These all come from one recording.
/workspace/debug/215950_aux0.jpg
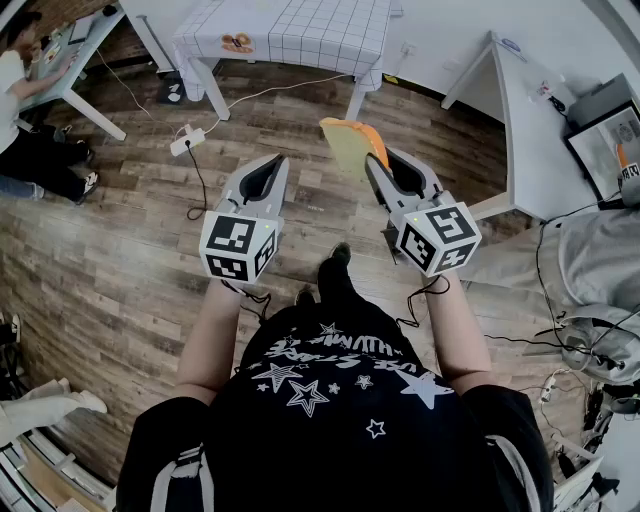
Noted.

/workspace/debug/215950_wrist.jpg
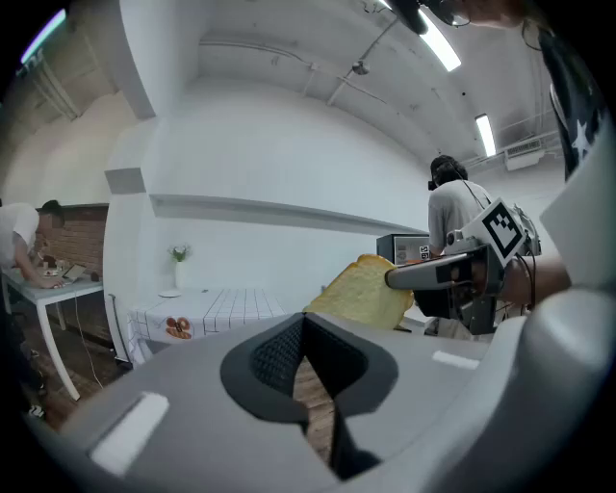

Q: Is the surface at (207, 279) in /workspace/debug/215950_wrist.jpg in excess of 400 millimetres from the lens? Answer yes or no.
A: Yes
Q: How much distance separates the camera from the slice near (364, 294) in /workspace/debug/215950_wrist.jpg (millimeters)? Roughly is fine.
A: Approximately 168 millimetres
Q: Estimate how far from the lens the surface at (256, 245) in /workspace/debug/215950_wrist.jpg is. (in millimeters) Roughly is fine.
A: Approximately 1178 millimetres
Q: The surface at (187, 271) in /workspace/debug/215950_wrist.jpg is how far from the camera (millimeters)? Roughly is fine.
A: Approximately 961 millimetres
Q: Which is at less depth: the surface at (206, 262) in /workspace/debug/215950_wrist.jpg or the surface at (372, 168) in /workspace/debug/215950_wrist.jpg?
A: The surface at (206, 262) in /workspace/debug/215950_wrist.jpg
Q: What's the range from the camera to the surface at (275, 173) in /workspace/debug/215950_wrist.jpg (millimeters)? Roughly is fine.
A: Approximately 1119 millimetres
